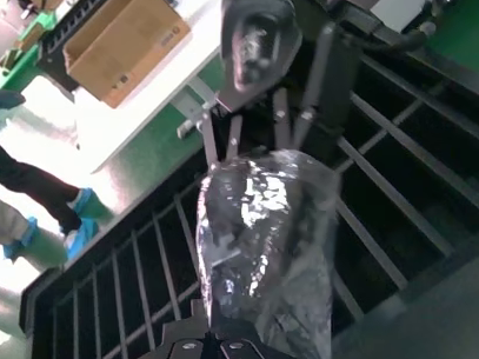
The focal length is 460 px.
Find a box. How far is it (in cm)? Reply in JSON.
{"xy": [134, 30], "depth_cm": 114.9}
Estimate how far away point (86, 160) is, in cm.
115.0
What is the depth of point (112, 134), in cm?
114.0
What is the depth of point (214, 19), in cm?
113.5
